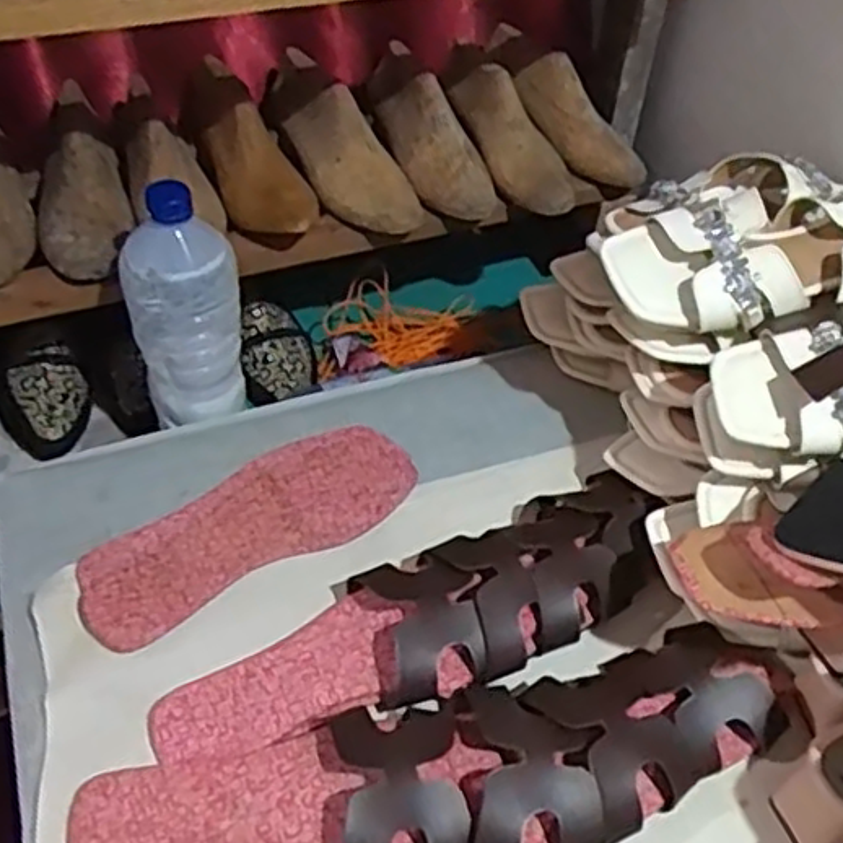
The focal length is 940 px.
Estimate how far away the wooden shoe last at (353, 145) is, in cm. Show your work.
Opposite edges: (287, 49), (407, 237)
Real span ≈ 20.7 cm
Apparent span = √((407 - 287)² + (237 - 49)²) = 223 px
Distance = focal length · real span / apparent span = 940 · 20.7 / 223 = 87.3 cm
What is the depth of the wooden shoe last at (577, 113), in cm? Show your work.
Opposite edges: (532, 48), (632, 190)
Real span ≈ 17.4 cm
Apparent span = √((632 - 532)² + (190 - 48)²) = 174 px
Distance = focal length · real span / apparent span = 940 · 17.4 / 174 = 94.0 cm
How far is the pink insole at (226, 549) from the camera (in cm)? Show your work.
Opposite edges: (80, 620), (404, 452)
Real span ≈ 26.0 cm
Apparent span = √((404 - 80)² + (620 - 452)²) = 365 px
Distance = focal length · real span / apparent span = 940 · 26.0 / 365 = 67.0 cm
